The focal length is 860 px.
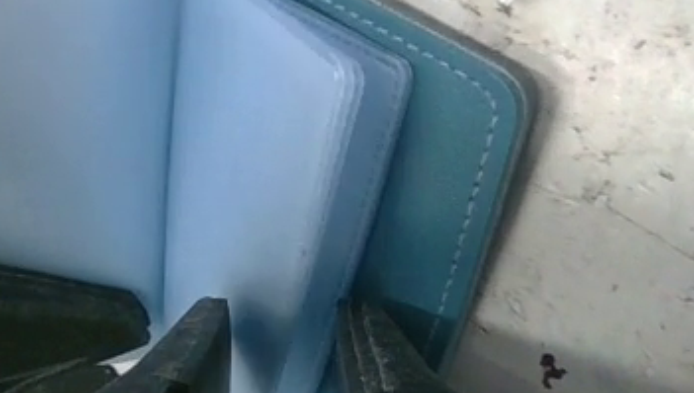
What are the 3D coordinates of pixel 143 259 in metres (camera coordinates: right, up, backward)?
(-0.042, -0.013, -0.176)

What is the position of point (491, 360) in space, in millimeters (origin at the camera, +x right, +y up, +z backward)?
(23, -26, -137)

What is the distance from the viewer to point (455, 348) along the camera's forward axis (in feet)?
0.459

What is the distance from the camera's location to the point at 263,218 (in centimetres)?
14.8

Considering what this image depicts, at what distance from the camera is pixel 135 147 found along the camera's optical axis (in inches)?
6.47

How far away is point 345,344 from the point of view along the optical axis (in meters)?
0.125

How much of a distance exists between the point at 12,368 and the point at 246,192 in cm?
6.6

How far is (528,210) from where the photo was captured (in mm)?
125

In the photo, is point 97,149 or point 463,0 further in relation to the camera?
point 97,149

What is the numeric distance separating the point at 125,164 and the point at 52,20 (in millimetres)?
31

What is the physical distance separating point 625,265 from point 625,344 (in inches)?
0.45

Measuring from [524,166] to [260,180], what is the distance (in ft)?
0.153

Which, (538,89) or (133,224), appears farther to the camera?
(133,224)

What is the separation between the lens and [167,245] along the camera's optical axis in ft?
0.577

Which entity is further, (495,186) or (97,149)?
(97,149)

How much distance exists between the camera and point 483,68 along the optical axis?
12.0 cm

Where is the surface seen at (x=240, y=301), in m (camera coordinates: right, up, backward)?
(-0.020, -0.019, -0.158)

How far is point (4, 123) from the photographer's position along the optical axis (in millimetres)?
154

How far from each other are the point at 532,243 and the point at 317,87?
1.56 inches

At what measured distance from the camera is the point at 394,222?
0.141 meters

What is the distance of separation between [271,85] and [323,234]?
26 mm
